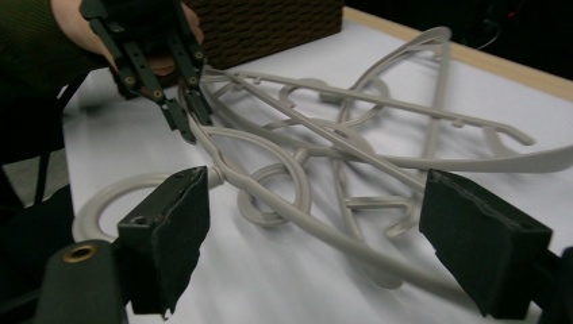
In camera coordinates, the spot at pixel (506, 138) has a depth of 293 mm.
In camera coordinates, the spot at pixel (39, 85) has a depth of 328 mm.
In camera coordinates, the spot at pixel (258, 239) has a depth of 233 mm.
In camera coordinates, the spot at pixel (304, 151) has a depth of 263 mm.
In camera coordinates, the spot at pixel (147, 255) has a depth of 64 mm.
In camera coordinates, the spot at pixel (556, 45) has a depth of 1226 mm.
